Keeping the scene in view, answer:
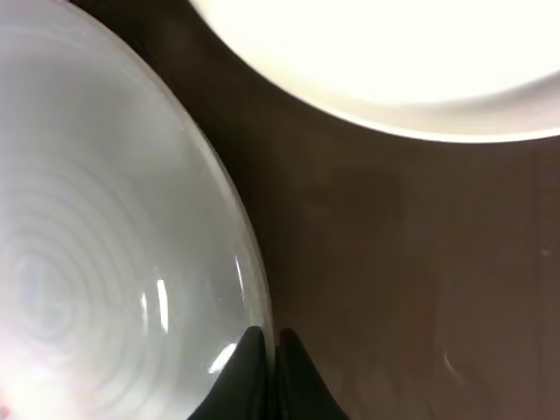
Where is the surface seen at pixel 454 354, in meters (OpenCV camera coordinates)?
(0.055, 0.046, 0.121)

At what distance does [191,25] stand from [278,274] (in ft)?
0.306

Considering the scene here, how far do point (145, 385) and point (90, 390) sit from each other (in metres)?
0.023

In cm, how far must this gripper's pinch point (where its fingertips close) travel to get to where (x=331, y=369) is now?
4.4

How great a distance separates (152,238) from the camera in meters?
0.124

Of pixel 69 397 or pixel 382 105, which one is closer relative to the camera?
pixel 382 105

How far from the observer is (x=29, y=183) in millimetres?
134

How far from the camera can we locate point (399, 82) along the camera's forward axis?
114 millimetres

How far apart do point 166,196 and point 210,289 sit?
0.033 meters

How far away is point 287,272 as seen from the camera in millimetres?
130

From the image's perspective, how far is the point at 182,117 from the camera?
12.2 cm

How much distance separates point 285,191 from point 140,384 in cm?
8.3

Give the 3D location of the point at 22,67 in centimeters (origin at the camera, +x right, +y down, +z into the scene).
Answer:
(-8.8, -4.9, 12.6)

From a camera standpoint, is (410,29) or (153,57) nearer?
(410,29)

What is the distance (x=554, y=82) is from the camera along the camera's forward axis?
106mm

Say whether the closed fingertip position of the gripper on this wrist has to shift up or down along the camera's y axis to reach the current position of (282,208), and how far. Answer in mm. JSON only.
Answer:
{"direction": "up", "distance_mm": 35}

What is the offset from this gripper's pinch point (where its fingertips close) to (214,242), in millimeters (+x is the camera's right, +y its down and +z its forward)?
(-18, -24, 25)

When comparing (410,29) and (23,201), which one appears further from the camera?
(23,201)

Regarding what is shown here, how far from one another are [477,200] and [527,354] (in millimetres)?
49

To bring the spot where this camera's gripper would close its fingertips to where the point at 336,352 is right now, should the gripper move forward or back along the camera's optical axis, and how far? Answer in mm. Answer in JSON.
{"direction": "forward", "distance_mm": 33}

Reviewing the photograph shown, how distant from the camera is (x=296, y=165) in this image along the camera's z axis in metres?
0.128

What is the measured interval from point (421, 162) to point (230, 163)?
0.063 m

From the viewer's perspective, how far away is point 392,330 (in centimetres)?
12.4

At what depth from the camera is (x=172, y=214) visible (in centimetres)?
12.2

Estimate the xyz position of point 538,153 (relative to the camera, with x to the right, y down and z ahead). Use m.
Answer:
(0.077, -0.017, 0.114)
